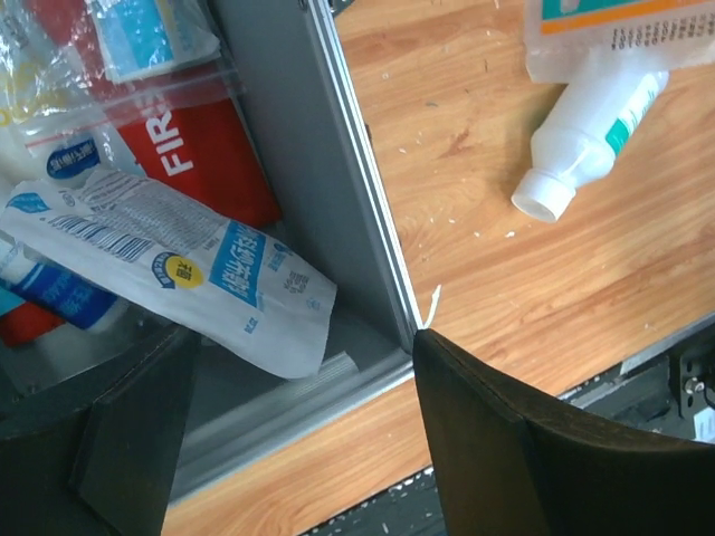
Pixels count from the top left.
Is the white plastic bottle seen at (608,97) small enough across to fit a 0.06m opening? Yes.
